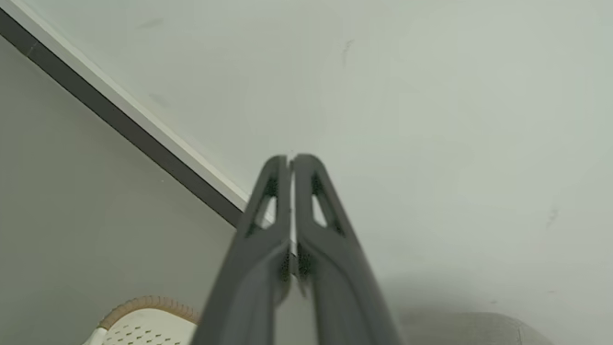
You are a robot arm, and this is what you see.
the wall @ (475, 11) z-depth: 21.5 inches.
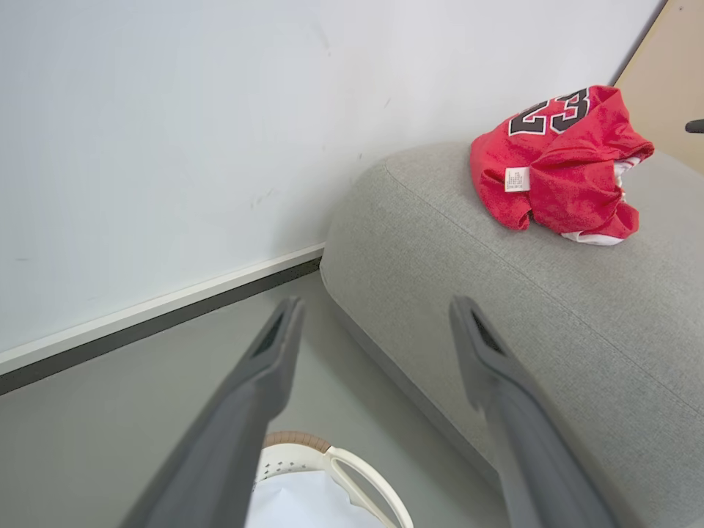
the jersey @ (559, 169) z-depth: 15.1 inches.
